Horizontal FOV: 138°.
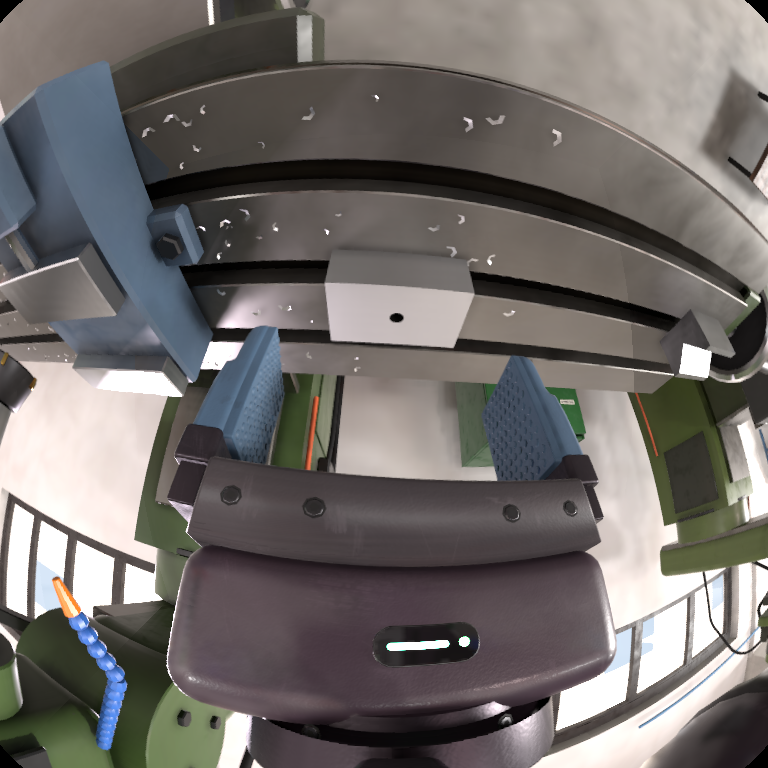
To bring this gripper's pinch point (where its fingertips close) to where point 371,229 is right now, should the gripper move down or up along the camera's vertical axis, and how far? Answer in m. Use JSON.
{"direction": "up", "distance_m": 0.082}

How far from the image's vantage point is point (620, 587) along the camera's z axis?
125.8 cm

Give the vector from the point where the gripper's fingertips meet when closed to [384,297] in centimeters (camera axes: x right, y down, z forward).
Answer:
(-0.3, -4.3, 3.7)

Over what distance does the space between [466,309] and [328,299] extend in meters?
0.08

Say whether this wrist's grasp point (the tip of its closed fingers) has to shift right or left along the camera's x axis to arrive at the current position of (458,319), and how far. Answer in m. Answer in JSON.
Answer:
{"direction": "right", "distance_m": 0.040}

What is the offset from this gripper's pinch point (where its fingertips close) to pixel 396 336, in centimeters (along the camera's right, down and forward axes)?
(0.4, -2.6, 6.6)

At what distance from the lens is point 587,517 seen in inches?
2.51

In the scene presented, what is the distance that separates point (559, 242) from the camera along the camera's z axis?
0.16 meters

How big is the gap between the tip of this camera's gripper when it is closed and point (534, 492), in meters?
0.08

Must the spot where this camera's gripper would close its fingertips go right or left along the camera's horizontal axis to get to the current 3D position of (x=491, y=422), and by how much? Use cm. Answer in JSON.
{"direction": "right", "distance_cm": 4.4}

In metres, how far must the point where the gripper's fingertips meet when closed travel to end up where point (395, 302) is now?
0.06

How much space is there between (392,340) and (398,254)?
0.179ft

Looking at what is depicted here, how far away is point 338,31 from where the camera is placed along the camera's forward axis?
546mm

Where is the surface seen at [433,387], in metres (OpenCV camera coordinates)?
(0.294, 0.021, 1.874)

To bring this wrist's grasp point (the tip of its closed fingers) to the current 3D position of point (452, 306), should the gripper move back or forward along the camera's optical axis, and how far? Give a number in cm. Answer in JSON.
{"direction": "forward", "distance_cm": 4.1}

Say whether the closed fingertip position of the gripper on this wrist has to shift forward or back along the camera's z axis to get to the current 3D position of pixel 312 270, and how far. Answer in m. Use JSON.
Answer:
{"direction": "forward", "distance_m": 0.074}

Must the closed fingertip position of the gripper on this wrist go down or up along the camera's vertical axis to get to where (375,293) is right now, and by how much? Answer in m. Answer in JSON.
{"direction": "up", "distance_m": 0.045}

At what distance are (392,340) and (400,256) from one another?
5.4cm

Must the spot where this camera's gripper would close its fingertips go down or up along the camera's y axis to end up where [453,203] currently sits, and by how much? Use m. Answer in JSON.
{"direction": "up", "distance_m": 0.091}

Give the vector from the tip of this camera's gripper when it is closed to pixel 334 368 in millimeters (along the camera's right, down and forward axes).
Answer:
(-49, -11, 155)
